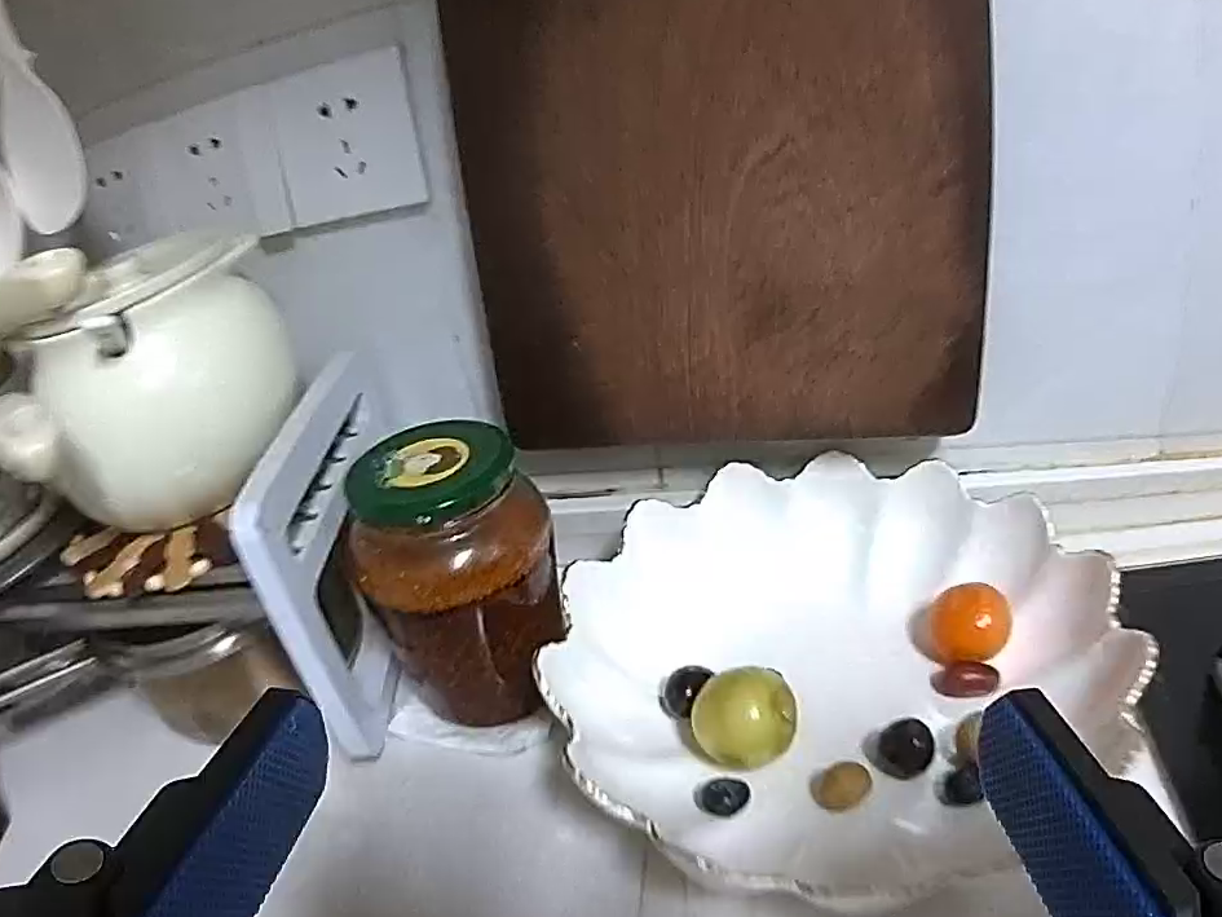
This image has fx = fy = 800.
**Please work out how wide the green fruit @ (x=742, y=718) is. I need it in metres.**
0.049 metres

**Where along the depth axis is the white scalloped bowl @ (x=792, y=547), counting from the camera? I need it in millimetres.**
461 millimetres

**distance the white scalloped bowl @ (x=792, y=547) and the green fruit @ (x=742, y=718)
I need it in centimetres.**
14.6 centimetres

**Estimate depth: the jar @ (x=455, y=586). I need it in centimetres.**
34.5 centimetres

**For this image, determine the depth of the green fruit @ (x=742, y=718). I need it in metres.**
0.336 metres

